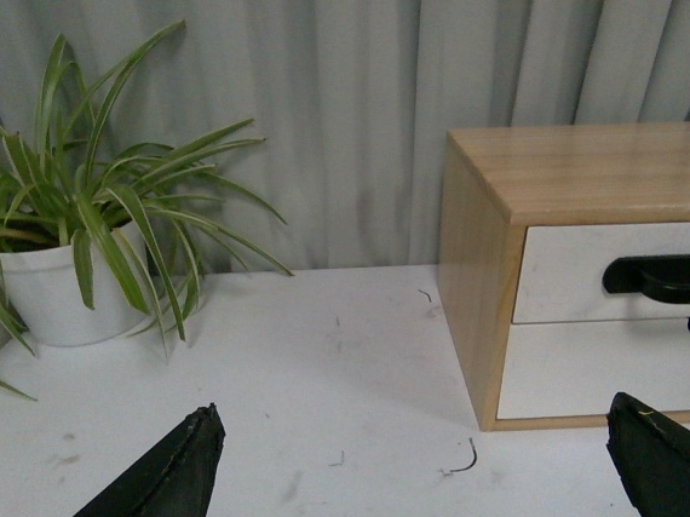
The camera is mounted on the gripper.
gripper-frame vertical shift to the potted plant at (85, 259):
down: 11.0 cm
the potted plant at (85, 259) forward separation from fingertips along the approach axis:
29.9 cm
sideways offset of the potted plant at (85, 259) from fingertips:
left: 24.4 cm
